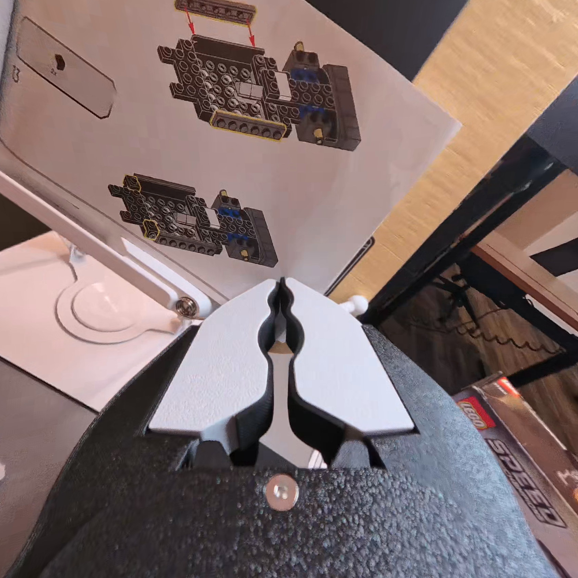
which is nearer, pixel (393, 406) or pixel (564, 401) Pixel (393, 406).
Does pixel (203, 195) lie beyond 6 centimetres of the camera? Answer yes or no. Yes.
i need the depth for pixel (135, 353)
Answer in cm. Approximately 26.4 centimetres.
From where this photo was taken, how far away is pixel (232, 4) in cm? Approximately 10.3 centimetres.
If I'm looking through this camera, how far away is pixel (316, 114) in cm? Approximately 10.9 centimetres.
What's the 3D distance pixel (564, 401) to pixel (316, 114) in cm? Approximately 360.3 centimetres.
